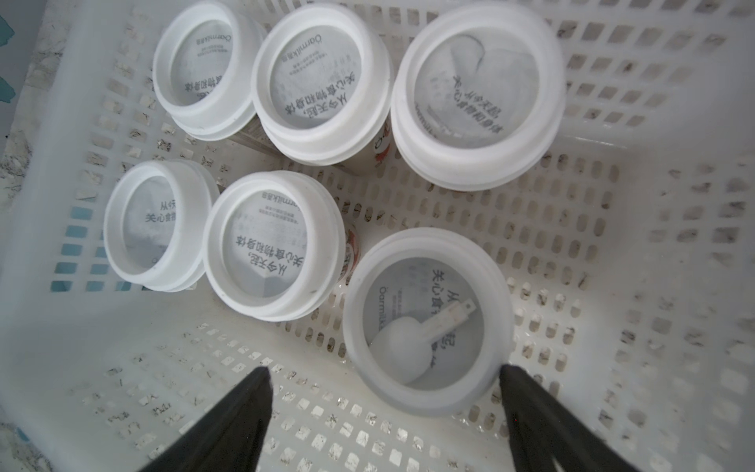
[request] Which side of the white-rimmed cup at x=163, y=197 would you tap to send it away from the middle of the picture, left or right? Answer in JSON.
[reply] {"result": "right"}
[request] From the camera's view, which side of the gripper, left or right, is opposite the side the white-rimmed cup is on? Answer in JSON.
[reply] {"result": "right"}
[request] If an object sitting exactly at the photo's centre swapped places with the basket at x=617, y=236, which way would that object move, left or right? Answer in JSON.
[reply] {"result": "right"}
